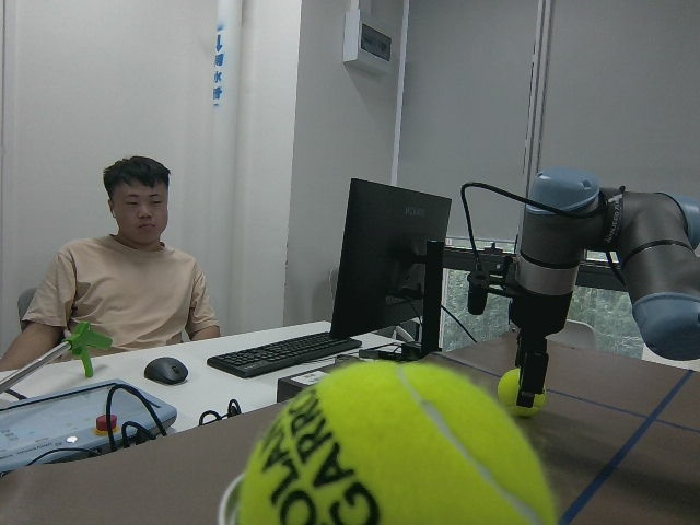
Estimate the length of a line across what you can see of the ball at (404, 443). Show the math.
Actual size: about 6.0 cm
Endpoints: (257, 443), (528, 443)
Size in the image = 528 - 257 = 271 px
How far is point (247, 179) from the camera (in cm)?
249.5
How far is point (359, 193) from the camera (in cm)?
96.0
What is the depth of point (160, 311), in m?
1.610
